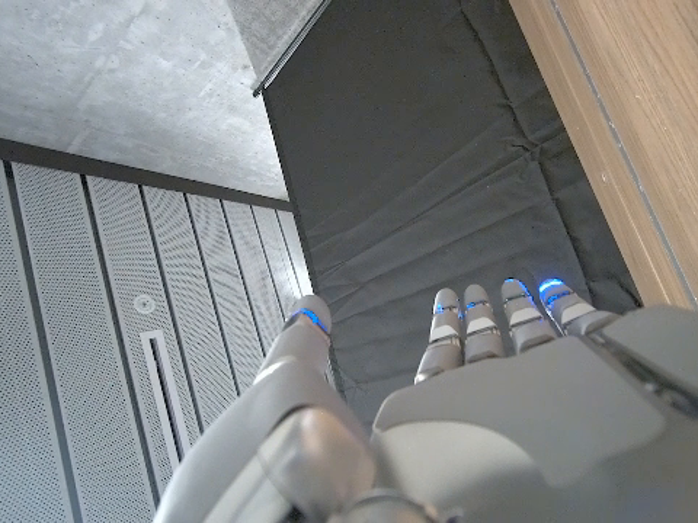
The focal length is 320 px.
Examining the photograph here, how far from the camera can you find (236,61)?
129.0 cm

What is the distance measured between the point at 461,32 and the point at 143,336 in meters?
1.463

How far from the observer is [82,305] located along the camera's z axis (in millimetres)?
1288

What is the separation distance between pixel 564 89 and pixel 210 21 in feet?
3.623

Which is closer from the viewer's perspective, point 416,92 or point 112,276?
point 416,92

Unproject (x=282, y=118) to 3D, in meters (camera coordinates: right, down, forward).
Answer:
(-0.237, -0.494, 1.293)

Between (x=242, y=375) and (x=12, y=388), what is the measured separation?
72.8 centimetres

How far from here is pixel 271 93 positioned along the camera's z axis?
1346 millimetres

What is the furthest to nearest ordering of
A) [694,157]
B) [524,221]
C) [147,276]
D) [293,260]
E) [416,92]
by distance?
[293,260] > [147,276] > [416,92] > [524,221] > [694,157]

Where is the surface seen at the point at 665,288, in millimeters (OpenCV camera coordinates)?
(417, 32, 367)

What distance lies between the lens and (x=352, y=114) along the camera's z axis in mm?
1056

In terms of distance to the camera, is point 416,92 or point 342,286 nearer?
point 416,92

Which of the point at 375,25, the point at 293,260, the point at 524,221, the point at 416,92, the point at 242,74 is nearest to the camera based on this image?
the point at 524,221

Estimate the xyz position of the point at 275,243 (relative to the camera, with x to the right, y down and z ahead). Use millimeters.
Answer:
(-445, -101, 2137)

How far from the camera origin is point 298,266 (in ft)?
7.251

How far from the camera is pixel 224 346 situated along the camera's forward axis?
1.612m

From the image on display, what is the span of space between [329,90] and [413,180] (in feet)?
1.512

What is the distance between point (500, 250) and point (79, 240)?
4.910 feet

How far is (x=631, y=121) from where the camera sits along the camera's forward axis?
28.2 centimetres

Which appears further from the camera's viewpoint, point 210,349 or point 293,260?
point 293,260

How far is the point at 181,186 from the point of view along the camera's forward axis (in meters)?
1.792

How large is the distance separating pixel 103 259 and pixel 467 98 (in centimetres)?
142.1

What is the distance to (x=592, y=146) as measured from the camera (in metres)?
0.448
